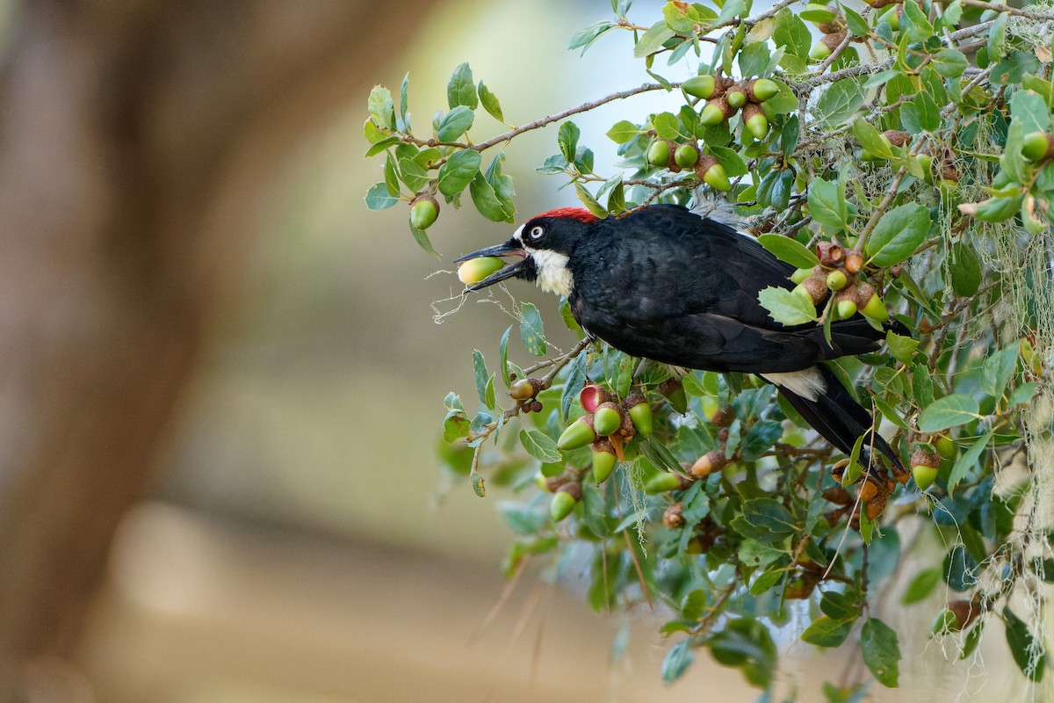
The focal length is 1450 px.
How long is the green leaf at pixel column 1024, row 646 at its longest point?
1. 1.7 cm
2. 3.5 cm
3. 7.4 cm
2. 3.5 cm
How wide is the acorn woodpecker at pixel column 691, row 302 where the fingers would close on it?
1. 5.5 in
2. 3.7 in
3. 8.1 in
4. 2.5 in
4. 2.5 in
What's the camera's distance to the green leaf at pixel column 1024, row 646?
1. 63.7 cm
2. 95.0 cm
1. 63.7 cm
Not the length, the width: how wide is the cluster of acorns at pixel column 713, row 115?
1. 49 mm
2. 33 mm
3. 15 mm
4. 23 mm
1. 49 mm
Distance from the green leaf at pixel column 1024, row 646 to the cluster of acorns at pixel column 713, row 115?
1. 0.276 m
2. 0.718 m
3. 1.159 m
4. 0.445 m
1. 0.276 m
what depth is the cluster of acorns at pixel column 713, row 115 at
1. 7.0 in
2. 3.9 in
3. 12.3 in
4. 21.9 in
4. 21.9 in
